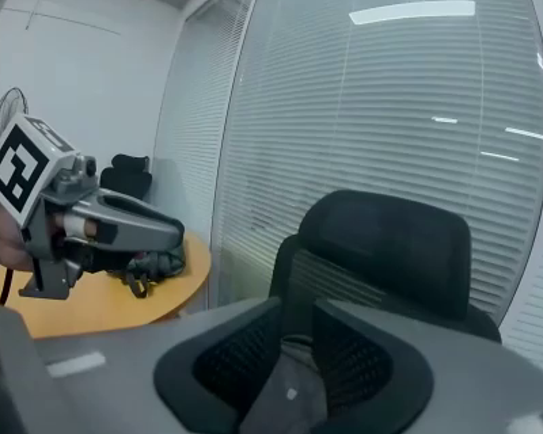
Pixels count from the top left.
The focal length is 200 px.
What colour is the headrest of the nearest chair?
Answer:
Black.
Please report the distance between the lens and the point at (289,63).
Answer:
617 mm
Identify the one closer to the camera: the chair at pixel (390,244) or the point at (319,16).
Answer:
the chair at pixel (390,244)
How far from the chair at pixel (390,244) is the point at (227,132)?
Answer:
798 mm
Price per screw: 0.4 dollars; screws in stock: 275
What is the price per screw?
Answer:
The price per screw is 0.4 dollars.
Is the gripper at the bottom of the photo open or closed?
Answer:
It is open.
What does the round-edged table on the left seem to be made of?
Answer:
It seems to be made of wood or a wood-look board.
